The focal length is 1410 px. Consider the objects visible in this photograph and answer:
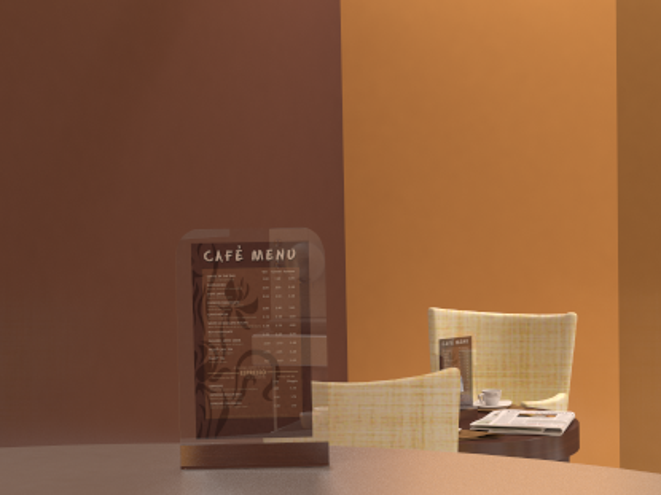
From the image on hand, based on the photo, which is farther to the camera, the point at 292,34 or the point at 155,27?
the point at 292,34

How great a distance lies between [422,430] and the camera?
14.0ft

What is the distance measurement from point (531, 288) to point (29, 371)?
2673 mm

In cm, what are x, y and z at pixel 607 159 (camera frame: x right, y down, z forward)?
(132, -42, 666)

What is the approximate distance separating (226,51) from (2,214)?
1.76 m

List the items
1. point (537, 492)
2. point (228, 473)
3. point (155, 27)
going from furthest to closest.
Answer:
point (155, 27), point (228, 473), point (537, 492)

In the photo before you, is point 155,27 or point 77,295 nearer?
point 77,295

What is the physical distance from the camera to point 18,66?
17.1ft

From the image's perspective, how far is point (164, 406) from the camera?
6115 millimetres

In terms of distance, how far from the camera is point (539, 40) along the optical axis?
682 cm

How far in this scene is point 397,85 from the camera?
7245 mm

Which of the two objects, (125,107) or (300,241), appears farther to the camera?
(125,107)

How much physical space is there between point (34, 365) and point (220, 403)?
299 centimetres

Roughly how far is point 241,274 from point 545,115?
15.0 feet

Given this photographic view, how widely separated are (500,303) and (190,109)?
1.86 m

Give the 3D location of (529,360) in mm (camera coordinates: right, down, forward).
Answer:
(890, 505, 6276)

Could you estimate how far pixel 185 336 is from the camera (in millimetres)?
2455

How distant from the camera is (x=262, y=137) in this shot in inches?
267

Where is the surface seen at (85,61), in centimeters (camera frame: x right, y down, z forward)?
(-96, -73, 561)

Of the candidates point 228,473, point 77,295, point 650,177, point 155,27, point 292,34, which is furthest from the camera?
point 292,34

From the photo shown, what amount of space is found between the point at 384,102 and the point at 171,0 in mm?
1530

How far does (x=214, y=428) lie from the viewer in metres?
2.46

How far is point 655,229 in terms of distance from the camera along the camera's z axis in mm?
6553
